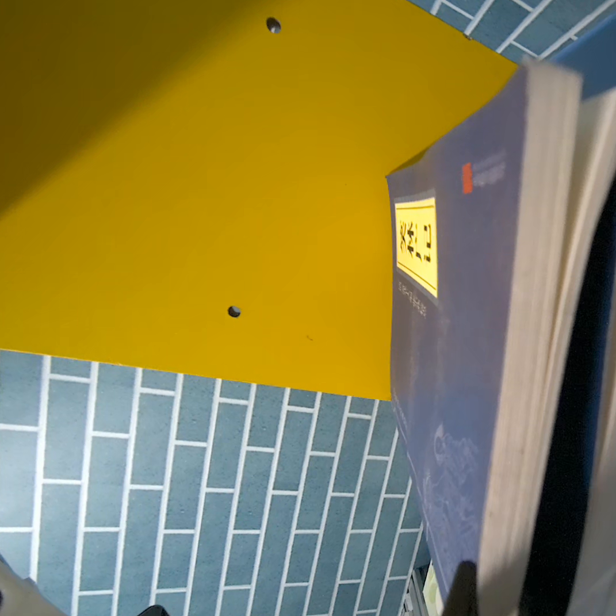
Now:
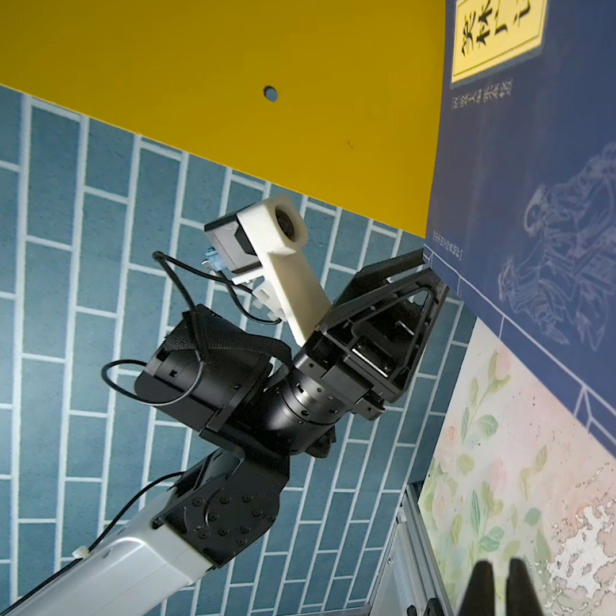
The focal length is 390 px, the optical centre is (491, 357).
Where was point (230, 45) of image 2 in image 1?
[197, 283]
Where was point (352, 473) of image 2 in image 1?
[356, 563]
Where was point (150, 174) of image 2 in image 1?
hidden
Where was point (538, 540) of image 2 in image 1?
out of view
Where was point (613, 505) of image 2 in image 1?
out of view
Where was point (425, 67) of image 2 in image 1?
[374, 264]
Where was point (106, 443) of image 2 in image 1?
[118, 556]
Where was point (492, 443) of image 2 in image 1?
hidden
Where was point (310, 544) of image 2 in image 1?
out of view
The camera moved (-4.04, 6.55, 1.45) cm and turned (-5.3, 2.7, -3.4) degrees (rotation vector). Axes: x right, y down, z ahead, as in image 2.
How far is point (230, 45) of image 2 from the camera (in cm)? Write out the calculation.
In image 1: (197, 283)
Lens distortion: small, but non-square pixels can throw off triangulation
Estimated depth ≈ 17.0 cm
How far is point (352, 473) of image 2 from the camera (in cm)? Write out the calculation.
In image 1: (356, 563)
Lens distortion: small, but non-square pixels can throw off triangulation
Estimated depth ≈ 65.1 cm
